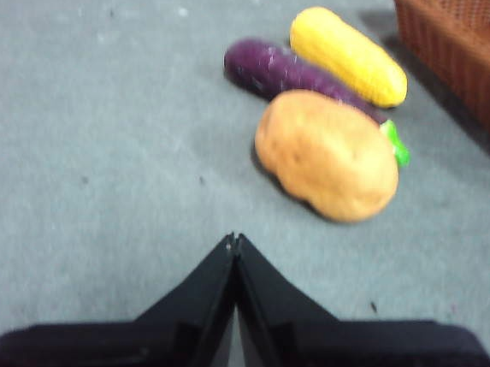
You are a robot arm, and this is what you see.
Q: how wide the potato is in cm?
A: 6.3 cm.
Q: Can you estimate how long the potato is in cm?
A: 9.0 cm.
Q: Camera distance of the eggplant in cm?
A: 30.1 cm.
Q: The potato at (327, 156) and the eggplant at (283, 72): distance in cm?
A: 11.5 cm.
